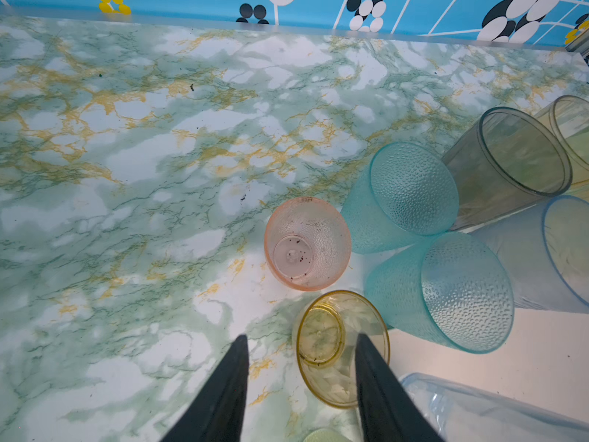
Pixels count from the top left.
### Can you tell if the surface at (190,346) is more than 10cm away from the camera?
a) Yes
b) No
a)

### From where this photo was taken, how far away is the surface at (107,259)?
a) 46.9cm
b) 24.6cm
b)

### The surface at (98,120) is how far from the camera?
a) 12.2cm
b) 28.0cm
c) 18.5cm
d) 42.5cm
b)

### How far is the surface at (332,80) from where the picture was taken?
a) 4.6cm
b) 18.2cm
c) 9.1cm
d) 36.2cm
d)

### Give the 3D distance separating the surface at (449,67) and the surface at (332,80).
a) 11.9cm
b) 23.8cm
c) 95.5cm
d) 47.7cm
b)

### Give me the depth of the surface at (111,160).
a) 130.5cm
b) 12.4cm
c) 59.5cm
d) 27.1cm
d)

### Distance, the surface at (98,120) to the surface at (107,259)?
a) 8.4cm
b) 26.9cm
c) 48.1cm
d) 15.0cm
d)

